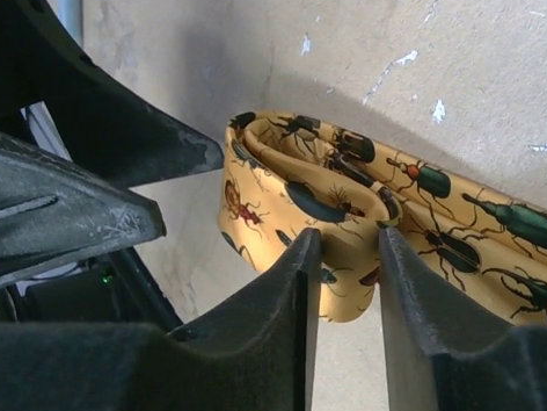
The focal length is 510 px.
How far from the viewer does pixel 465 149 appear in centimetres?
14.9

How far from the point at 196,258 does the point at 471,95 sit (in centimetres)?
22.4

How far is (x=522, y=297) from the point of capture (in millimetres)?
131

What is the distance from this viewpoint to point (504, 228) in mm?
137

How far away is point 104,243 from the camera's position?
0.608 feet

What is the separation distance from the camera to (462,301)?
8.7 cm

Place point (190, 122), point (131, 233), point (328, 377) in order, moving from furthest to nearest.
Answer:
point (190, 122) > point (328, 377) > point (131, 233)

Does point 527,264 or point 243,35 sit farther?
point 243,35

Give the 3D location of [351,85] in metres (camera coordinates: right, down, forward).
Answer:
(0.029, -0.045, 0.185)

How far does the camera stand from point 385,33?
16.7cm

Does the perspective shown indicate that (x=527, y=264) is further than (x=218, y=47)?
No

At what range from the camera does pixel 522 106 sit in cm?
13.1

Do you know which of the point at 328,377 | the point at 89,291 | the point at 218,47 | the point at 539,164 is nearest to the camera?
the point at 539,164

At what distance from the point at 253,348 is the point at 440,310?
0.04m

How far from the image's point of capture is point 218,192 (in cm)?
28.9

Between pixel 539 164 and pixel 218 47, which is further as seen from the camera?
pixel 218 47

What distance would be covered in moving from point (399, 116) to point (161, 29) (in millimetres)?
192

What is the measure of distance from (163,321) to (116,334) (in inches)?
14.36

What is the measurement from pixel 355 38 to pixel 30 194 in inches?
4.86

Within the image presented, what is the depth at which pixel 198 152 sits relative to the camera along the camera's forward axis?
24.8 cm

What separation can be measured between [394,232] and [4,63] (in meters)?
0.20

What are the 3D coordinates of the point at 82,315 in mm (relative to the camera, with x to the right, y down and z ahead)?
(-138, 81, 401)

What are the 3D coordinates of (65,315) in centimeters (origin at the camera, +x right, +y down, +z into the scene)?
(-14.9, 7.9, 39.6)
